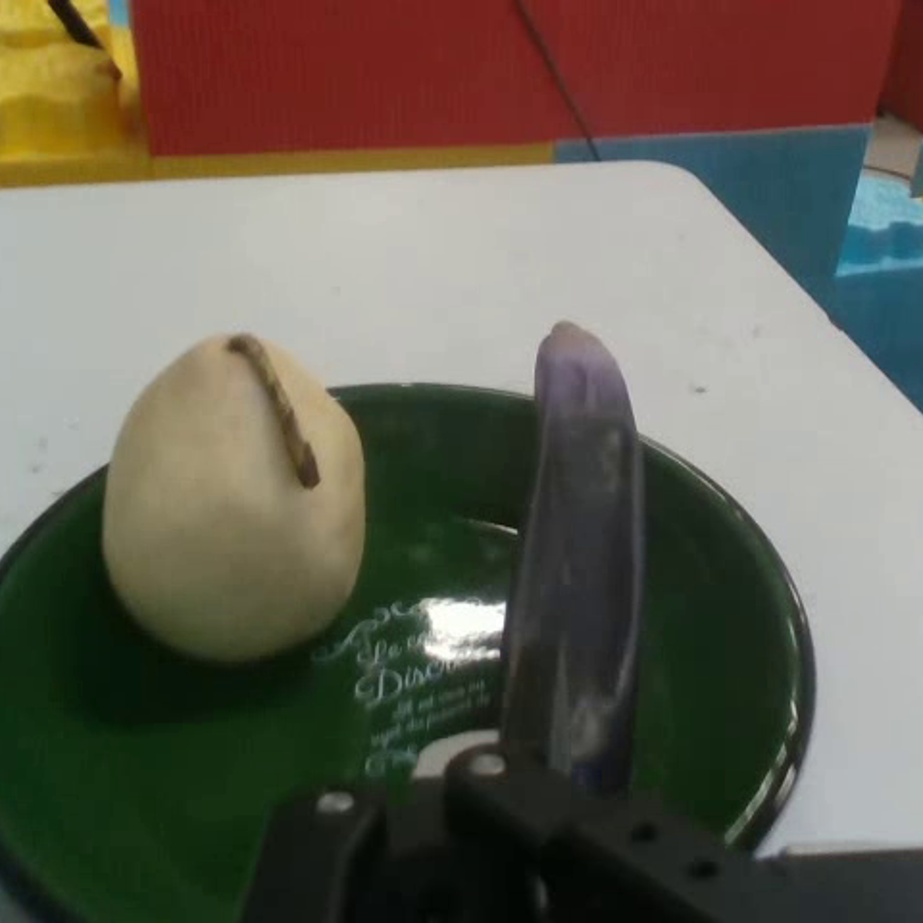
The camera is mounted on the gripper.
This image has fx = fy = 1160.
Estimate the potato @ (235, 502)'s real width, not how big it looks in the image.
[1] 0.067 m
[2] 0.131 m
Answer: 1
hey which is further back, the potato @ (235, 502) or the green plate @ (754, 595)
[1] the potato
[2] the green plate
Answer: 2
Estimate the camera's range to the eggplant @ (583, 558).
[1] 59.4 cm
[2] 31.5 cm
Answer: 2
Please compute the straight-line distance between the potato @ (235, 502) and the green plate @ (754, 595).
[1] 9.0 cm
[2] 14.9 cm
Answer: 2
